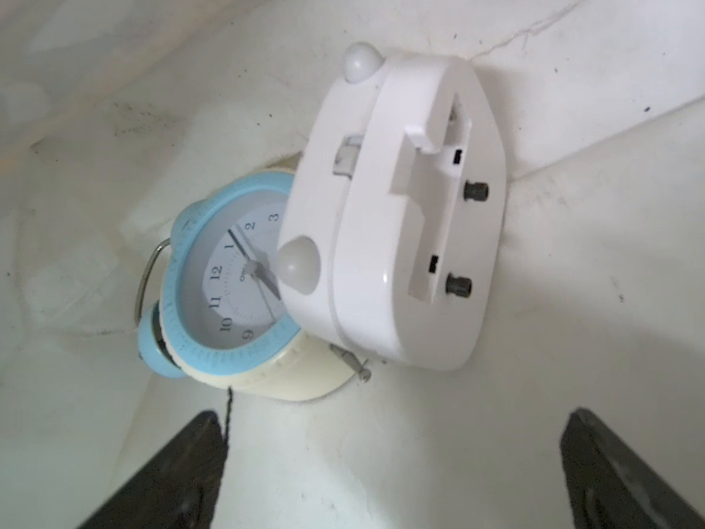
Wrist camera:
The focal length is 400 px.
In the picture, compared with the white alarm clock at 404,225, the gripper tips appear lower.
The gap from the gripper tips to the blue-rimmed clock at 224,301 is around 86 millimeters.
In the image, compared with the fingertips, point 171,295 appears higher.
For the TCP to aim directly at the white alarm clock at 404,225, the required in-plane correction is 2 millimeters right and 35 millimeters up.
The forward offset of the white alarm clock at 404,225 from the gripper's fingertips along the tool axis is 35 millimeters.
